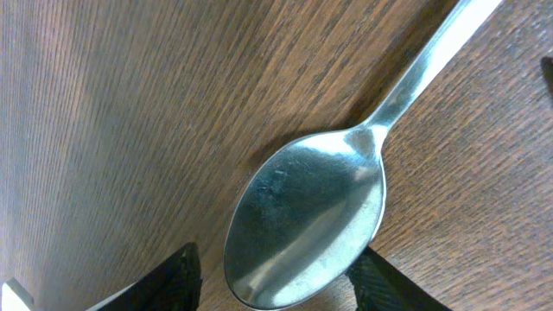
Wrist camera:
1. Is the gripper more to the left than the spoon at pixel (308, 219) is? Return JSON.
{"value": true}
